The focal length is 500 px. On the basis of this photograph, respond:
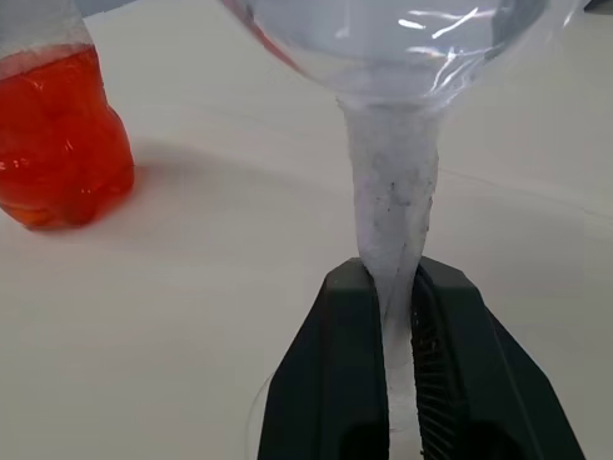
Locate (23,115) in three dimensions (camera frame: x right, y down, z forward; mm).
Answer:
(-108, -44, 192)

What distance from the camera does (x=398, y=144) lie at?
3.26 inches

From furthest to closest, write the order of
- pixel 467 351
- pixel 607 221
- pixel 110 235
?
pixel 110 235 → pixel 607 221 → pixel 467 351

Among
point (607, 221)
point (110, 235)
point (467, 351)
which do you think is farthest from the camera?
point (110, 235)

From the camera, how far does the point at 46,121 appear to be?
198 millimetres

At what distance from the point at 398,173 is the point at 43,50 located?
170 mm

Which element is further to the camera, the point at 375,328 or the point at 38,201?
the point at 38,201

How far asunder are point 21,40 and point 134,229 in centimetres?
8.3

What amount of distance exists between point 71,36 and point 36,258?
93 millimetres

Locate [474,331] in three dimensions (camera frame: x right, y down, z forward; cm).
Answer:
(2.4, 1.4, 6.8)

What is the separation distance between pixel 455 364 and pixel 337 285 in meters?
0.022

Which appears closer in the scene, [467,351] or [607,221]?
[467,351]

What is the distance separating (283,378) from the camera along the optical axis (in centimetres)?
6.6

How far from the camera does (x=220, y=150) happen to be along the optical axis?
0.258 m

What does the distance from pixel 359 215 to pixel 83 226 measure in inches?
7.01

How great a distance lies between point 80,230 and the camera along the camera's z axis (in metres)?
0.226

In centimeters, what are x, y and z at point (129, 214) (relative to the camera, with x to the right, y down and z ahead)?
(-8.0, -0.7, 22.9)

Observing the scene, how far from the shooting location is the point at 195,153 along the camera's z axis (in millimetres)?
261

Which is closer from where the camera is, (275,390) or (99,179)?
(275,390)

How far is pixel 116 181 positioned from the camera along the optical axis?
0.228 metres

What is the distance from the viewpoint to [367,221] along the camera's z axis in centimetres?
8.6

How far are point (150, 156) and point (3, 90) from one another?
0.088 metres

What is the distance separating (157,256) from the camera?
0.200 metres
